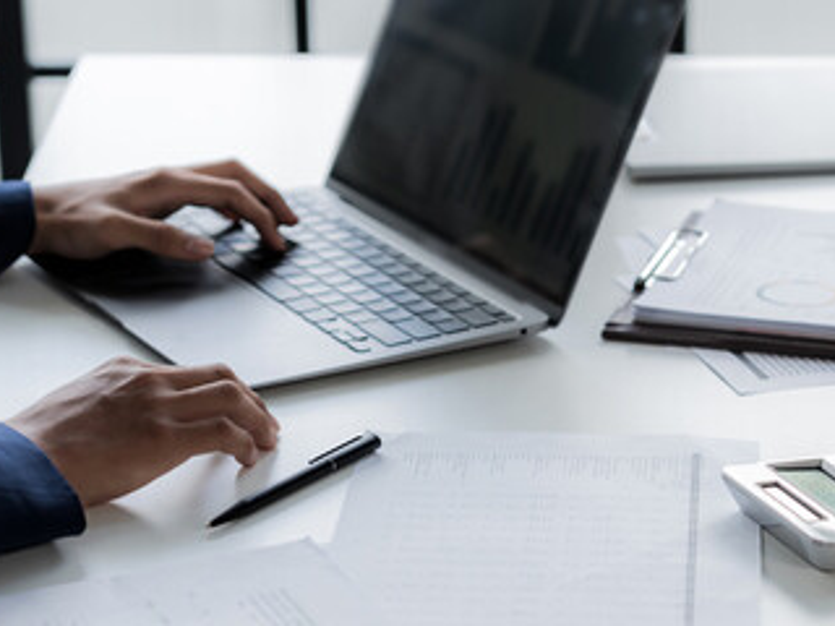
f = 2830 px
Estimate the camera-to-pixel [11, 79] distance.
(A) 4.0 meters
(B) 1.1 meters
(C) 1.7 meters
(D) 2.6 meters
D
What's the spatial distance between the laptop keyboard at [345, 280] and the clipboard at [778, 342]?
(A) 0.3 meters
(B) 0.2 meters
A
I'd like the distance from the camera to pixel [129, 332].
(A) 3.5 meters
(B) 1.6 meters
B
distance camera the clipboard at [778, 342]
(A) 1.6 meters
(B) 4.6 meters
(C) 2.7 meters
A
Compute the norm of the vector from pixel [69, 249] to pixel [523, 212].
0.3 meters.
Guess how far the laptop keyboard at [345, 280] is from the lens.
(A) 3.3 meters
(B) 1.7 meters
B
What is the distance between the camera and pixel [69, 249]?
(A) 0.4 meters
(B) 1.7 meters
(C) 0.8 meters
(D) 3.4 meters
B
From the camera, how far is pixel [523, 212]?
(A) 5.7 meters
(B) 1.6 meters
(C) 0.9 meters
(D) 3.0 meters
B
